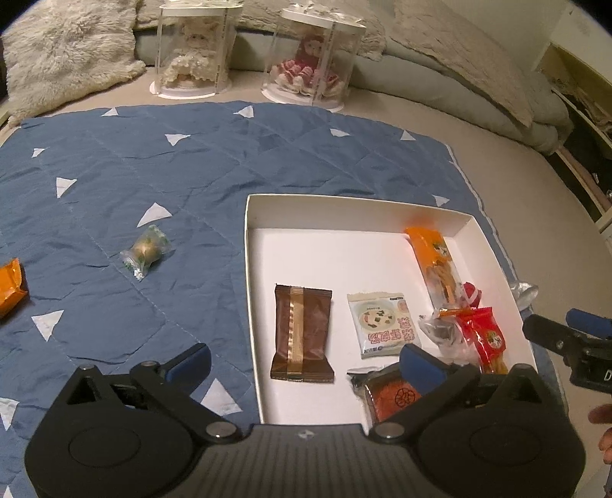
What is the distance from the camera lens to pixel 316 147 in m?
0.422

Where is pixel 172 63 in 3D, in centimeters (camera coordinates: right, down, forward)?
(-27.8, -45.2, 42.2)

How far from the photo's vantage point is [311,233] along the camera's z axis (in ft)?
1.096

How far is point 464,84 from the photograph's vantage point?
703 mm

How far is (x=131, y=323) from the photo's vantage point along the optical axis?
23.4 cm

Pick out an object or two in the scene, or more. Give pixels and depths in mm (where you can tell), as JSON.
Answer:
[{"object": "white tray", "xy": [251, 290]}, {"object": "blue quilted mat", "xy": [229, 161], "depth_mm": 364}]

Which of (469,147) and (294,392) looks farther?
(469,147)

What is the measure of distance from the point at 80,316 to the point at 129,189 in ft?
0.580

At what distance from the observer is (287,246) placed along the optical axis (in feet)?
1.039

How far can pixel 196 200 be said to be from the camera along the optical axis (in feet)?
1.058

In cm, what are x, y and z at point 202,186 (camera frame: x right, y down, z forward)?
(-13.0, -11.9, 33.5)

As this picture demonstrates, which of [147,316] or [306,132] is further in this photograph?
[306,132]

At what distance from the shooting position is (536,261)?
0.471 meters

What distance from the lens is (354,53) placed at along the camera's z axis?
19.16 inches

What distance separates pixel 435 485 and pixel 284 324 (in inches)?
8.64

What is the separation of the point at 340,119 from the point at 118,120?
416 mm

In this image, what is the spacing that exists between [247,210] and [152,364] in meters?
0.201
